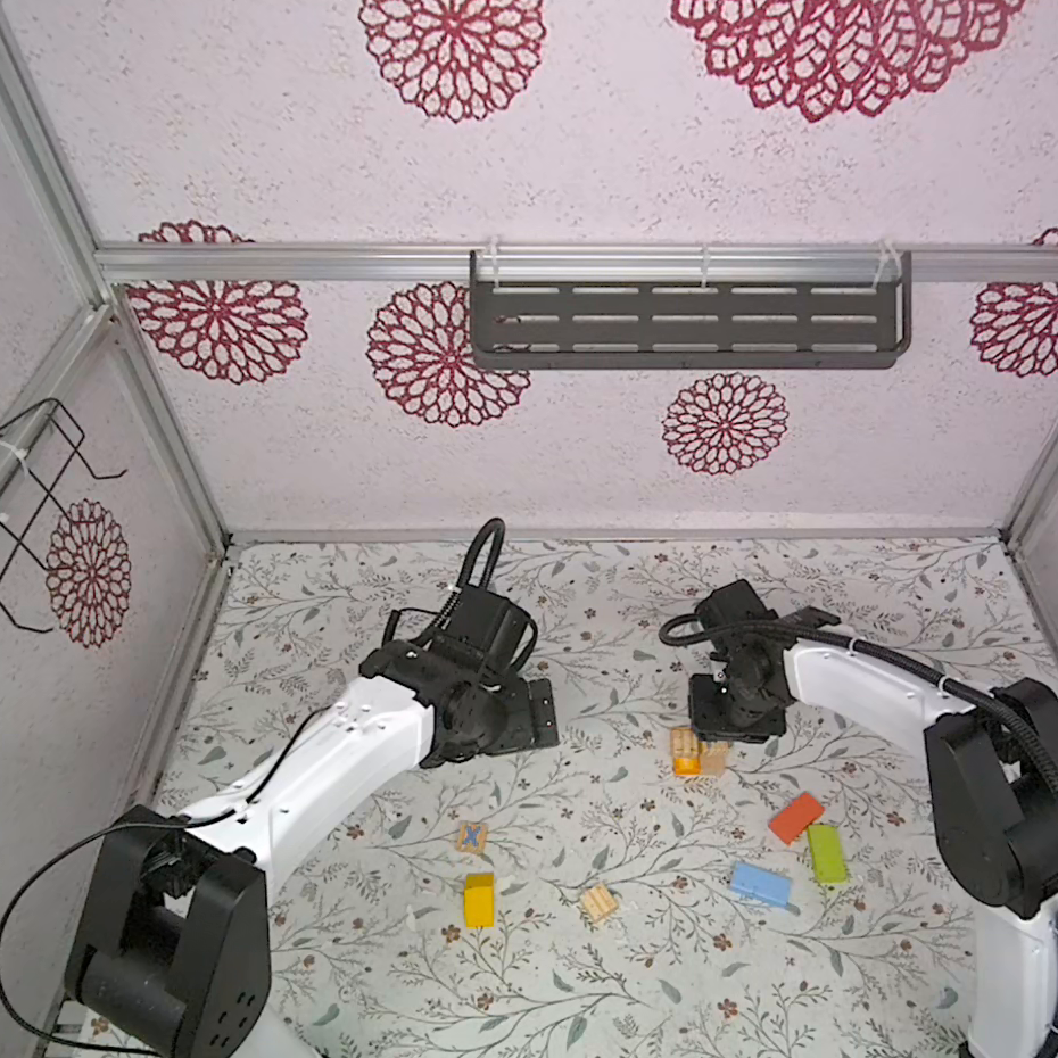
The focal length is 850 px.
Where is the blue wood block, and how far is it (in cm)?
(749, 881), 90.2 cm
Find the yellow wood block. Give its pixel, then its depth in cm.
(479, 892), 88.4 cm
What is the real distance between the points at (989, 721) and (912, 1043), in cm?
41.0
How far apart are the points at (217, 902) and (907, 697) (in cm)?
46.0
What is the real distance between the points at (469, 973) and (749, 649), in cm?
43.2
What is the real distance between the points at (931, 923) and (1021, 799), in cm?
40.9
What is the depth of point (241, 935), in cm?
44.7
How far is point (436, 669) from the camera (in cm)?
62.8
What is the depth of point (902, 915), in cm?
88.8
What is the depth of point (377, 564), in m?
1.208
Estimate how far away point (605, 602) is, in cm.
116.5
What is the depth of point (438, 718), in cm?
61.3
